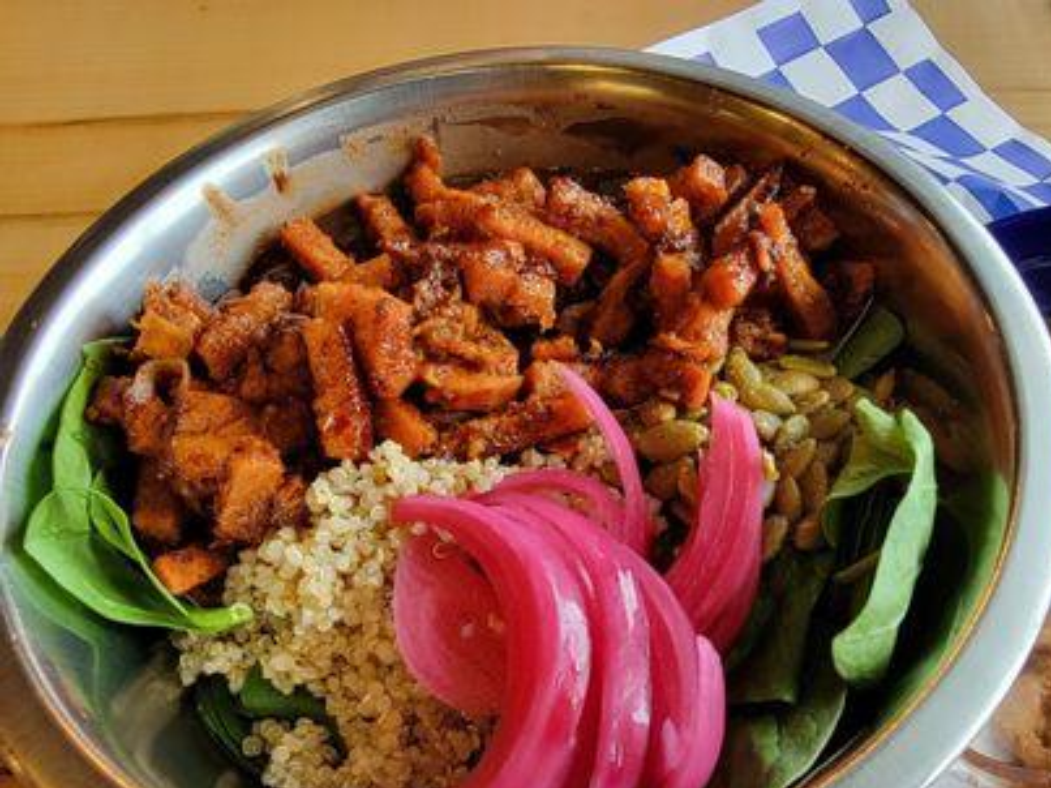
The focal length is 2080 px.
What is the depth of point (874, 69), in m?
0.585
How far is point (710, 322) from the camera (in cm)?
44.4
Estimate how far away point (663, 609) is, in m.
0.398
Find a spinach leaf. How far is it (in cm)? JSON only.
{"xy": [103, 525], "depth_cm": 41.9}
